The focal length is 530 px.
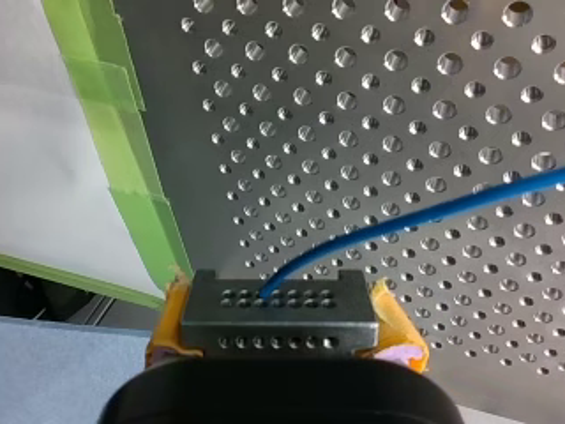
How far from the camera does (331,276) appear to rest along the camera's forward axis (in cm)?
32.3

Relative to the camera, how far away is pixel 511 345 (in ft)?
1.012

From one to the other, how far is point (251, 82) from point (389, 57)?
0.209 feet

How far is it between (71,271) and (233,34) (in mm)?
306

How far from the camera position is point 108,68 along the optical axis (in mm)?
268

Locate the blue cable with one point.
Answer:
(458, 207)

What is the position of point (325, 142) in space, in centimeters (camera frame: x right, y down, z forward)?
(2.0, -3.3, 25.0)

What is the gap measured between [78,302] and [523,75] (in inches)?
36.42

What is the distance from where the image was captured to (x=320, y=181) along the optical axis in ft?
0.883

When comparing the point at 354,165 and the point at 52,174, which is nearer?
the point at 354,165

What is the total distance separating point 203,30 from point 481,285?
0.613 feet

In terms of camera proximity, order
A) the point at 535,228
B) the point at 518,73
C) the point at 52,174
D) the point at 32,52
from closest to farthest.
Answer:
the point at 518,73 < the point at 535,228 < the point at 32,52 < the point at 52,174

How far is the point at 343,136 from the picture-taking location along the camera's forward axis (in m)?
0.245

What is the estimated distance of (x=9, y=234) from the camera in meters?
0.453

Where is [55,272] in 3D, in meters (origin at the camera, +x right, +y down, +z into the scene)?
(-0.203, 0.055, 0.471)

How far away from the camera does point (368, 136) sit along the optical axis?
9.43 inches

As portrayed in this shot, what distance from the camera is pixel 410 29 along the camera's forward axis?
0.654 ft

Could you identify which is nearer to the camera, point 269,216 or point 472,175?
point 472,175
